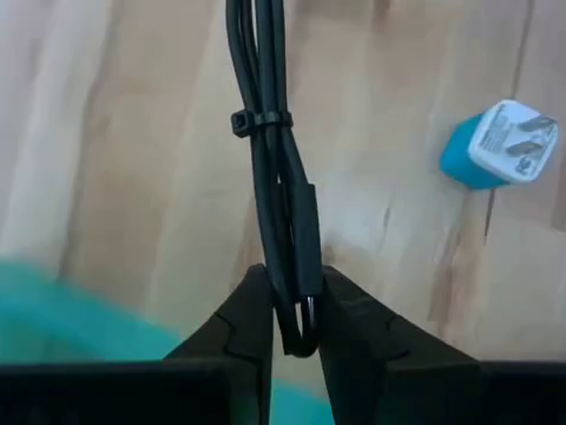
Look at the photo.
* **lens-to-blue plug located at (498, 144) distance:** 15.3 centimeters
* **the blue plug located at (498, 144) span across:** 3.9 centimeters
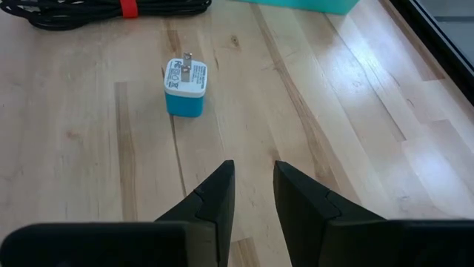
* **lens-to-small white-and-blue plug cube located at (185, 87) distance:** 18.5 centimeters
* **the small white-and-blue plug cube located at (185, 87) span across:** 3.1 centimeters
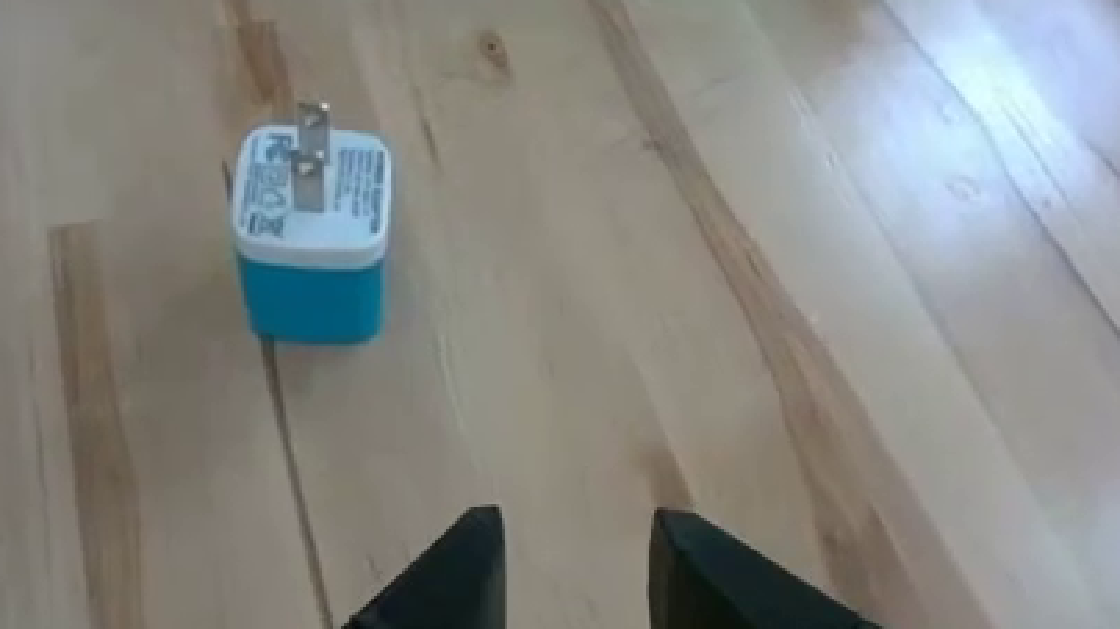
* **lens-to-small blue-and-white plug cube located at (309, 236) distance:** 18.4 centimeters
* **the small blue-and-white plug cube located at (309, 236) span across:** 3.2 centimeters
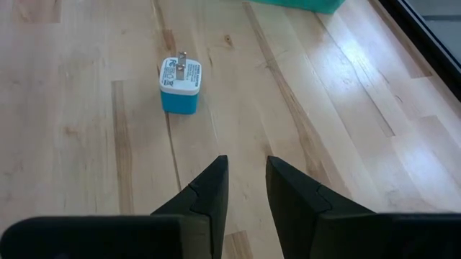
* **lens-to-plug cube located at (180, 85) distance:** 18.5 centimeters
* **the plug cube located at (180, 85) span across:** 3.2 centimeters
